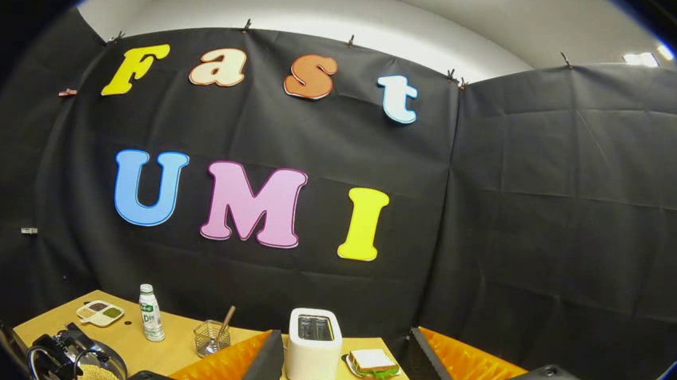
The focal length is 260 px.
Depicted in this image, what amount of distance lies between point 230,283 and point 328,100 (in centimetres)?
90.4

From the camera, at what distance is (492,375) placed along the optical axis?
65 mm

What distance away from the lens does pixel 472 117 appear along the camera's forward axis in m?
1.12

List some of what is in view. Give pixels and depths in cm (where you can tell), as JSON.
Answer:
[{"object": "toaster", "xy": [312, 343], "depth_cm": 46.3}, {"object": "pot", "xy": [89, 378]}, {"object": "sandwich", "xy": [372, 362], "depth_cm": 51.7}]

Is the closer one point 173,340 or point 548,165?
point 173,340

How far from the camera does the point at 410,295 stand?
3.308 feet

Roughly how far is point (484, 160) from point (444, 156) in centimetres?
20.1

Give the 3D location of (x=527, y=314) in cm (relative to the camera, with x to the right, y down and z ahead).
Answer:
(64.4, 45.2, 59.3)

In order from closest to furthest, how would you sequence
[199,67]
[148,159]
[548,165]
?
1. [548,165]
2. [148,159]
3. [199,67]

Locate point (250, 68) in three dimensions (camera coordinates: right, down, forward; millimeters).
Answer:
(-376, -606, 950)

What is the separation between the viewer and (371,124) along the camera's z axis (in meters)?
1.05

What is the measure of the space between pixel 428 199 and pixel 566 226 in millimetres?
605

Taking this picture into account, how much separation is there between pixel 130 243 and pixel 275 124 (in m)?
0.80

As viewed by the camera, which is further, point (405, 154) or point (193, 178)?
point (405, 154)

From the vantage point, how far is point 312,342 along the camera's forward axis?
0.46m

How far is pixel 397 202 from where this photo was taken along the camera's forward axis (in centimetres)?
103.7

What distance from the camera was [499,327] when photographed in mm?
657

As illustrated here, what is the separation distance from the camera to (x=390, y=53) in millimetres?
1224
